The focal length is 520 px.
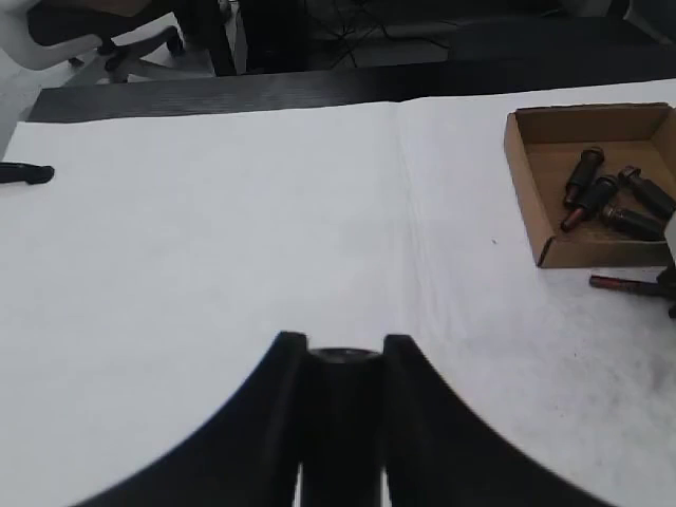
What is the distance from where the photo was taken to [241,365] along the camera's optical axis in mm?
391

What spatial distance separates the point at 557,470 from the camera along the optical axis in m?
0.336

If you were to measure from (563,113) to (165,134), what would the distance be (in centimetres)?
40.4

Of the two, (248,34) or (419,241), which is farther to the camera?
(248,34)

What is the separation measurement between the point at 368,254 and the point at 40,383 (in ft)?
0.886

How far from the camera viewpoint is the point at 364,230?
0.465m

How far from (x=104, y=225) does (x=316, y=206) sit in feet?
0.646

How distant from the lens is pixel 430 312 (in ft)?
1.347

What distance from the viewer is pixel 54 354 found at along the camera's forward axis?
0.405m

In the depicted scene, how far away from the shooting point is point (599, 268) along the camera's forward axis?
42.7 centimetres

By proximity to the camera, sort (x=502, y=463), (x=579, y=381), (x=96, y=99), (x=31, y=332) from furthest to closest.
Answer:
(x=96, y=99) → (x=31, y=332) → (x=579, y=381) → (x=502, y=463)

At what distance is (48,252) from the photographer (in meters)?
0.468

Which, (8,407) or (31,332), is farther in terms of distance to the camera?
(31,332)

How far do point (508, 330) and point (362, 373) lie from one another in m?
0.320

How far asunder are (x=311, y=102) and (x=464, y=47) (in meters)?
0.706

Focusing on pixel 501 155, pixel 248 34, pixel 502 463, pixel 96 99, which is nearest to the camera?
pixel 502 463

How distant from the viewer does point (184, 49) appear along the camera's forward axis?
6.404 feet

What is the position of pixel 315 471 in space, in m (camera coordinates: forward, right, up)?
(0.105, -0.005, -0.048)

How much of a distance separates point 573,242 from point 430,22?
1.777 metres

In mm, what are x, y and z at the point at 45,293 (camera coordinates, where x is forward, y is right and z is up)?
(441, -246, -52)

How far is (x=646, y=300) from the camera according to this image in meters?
0.408

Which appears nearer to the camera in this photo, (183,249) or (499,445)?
(499,445)

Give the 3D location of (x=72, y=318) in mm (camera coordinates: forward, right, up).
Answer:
(425, -215, -71)
